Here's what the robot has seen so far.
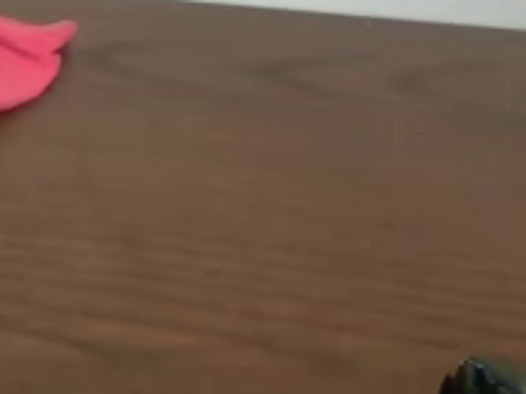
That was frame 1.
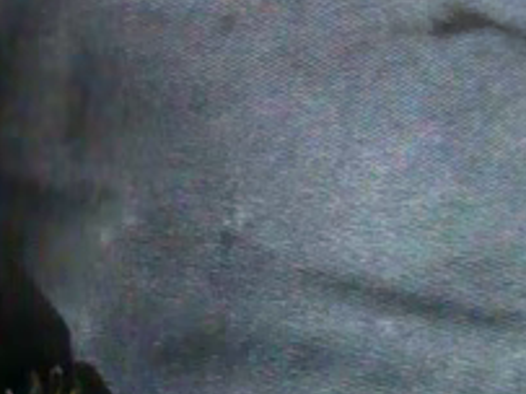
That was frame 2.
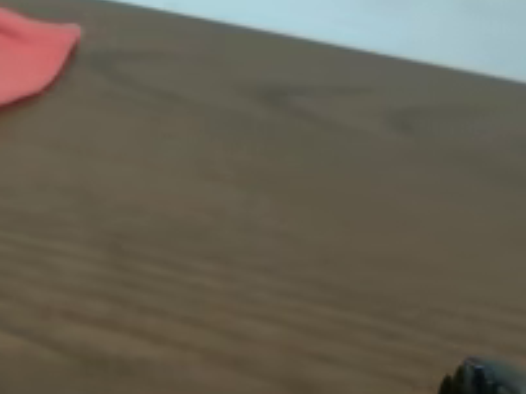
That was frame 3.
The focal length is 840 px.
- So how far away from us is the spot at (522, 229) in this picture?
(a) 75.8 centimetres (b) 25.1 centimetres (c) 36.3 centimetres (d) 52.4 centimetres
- d
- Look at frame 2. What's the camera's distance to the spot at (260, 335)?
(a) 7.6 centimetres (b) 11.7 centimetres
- b
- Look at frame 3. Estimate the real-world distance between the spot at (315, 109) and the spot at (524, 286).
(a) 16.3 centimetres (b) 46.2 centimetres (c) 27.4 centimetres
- a
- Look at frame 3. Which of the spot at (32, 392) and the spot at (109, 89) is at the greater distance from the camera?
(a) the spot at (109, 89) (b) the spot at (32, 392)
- a
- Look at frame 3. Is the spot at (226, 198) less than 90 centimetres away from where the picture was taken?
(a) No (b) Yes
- b
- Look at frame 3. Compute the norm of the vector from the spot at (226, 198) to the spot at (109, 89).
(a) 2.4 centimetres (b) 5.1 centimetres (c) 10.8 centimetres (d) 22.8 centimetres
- c
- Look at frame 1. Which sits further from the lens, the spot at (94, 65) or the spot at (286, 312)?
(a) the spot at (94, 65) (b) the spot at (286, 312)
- a
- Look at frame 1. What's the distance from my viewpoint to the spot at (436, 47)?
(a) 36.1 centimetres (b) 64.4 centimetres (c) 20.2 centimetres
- b
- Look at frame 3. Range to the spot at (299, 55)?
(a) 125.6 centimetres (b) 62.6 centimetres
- b
